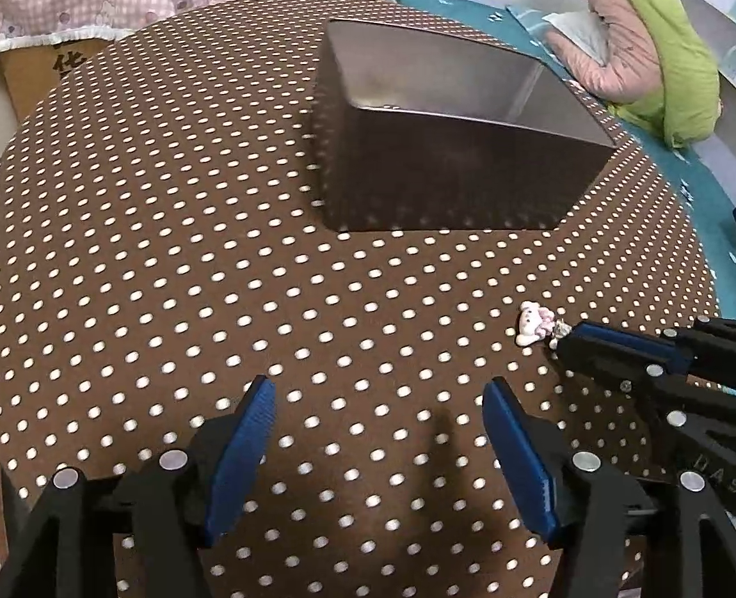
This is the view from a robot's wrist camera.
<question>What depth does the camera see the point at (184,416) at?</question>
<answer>Approximately 4.9 in.</answer>
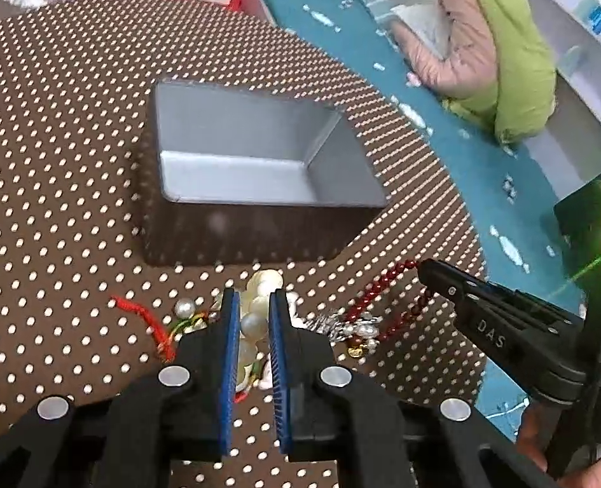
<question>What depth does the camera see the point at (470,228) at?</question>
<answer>Approximately 16.0 in.</answer>
